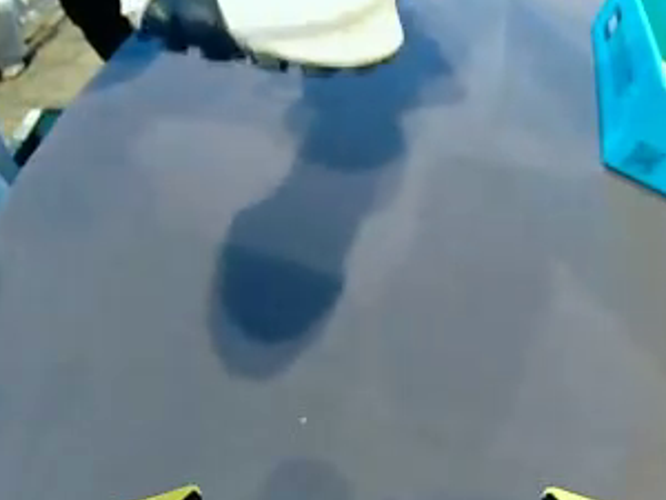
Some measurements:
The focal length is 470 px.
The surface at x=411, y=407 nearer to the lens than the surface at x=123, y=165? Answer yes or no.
yes
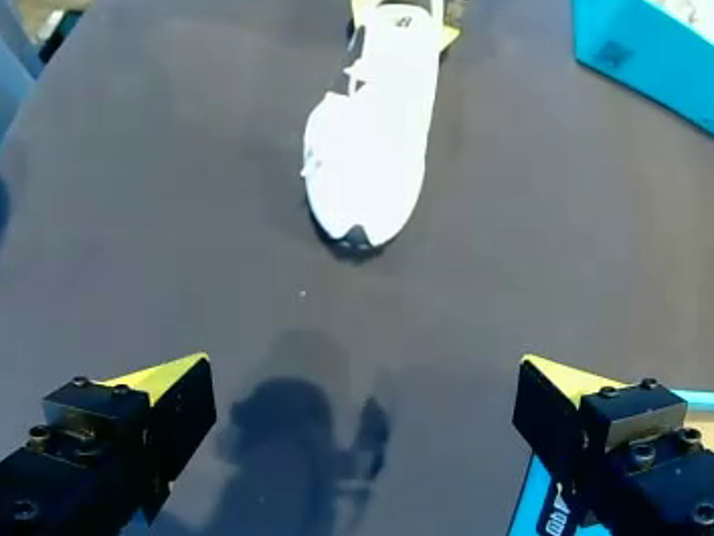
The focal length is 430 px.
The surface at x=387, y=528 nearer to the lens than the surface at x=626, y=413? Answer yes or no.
no
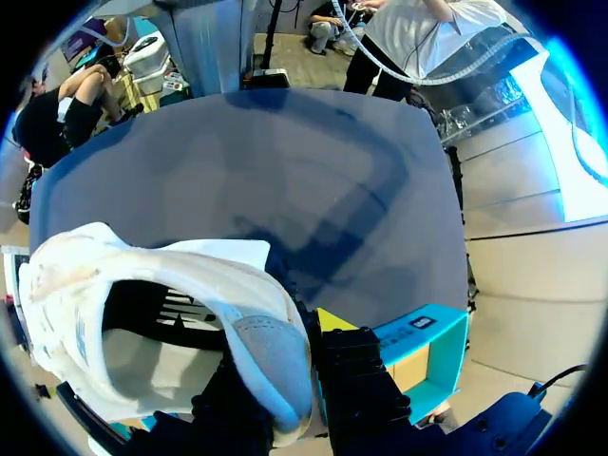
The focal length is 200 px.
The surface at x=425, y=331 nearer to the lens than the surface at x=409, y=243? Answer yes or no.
yes
